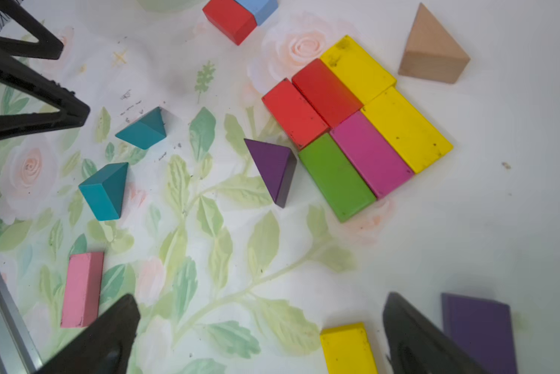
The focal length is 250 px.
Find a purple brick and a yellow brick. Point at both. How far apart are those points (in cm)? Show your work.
Purple brick: pixel (478, 334), depth ≈ 14.4 cm
Yellow brick: pixel (347, 350), depth ≈ 16.1 cm
Offset in the image plane ≈ 7.2 cm
Depth offset = 16.1 - 14.4 = 1.7 cm
Total distance = sqrt(offset in the image plane^2 + depth offset^2) = sqrt(7.2^2 + 1.7^2) = 7.4 cm
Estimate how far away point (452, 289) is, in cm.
16.3
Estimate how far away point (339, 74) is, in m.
0.212
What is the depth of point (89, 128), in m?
0.313
